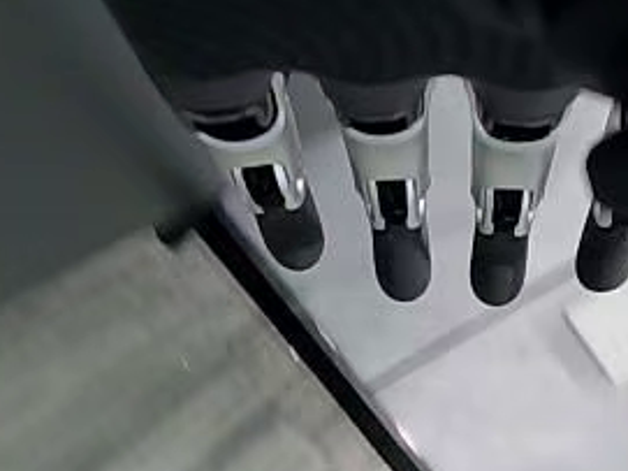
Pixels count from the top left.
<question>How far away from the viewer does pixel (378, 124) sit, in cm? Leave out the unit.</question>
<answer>13.7</answer>
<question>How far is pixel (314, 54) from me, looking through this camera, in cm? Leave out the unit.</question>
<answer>8.9</answer>
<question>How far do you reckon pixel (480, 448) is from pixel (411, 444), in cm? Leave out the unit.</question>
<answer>9.4</answer>
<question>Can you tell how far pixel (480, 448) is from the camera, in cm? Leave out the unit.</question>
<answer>73.9</answer>
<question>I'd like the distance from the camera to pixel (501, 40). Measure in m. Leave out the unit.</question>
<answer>0.078</answer>
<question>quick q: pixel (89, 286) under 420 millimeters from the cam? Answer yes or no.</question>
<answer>no</answer>
